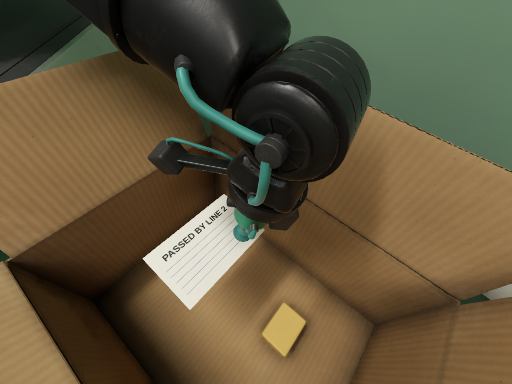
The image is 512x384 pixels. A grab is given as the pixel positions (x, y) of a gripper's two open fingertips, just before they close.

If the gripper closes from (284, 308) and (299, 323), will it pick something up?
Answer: No

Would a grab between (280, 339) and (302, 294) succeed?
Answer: No

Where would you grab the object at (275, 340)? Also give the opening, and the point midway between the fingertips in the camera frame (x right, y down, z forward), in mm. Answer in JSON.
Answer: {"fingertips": [[266, 313], [300, 345]], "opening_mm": 67, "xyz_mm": [42, 215, 358]}

